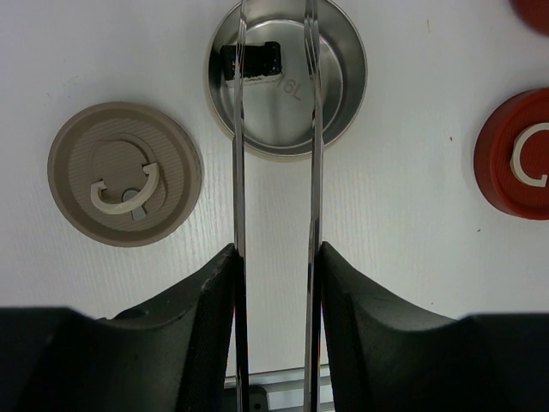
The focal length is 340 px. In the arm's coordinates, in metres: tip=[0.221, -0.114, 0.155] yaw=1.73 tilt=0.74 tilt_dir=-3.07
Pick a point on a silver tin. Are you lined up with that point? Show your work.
Silver tin: pixel (342, 81)
Going straight down, the gripper lands at: (264, 205)
Offset right in the image: about 0.064 m
Offset up in the image: about 0.101 m
Image right, in the arm's axes = (cos(yaw), sin(yaw)) = (cos(1.73), sin(1.73)) = (-0.159, 0.987)
Image up, in the arm's axes = (-sin(yaw), cos(yaw)) = (-0.987, -0.159)
Move = offset right * image right + offset up * image up = 0.064 * (-0.159, 0.987) + 0.101 * (-0.987, -0.159) = (-0.110, 0.047) m
Target = tip + move = (0.221, -0.114) + (-0.110, 0.047) = (0.111, -0.067) m
Distance to move = sqrt((-0.110)^2 + 0.047^2) = 0.120 m
Lined up (within 0.02 m)? 0.120 >= 0.02, so no
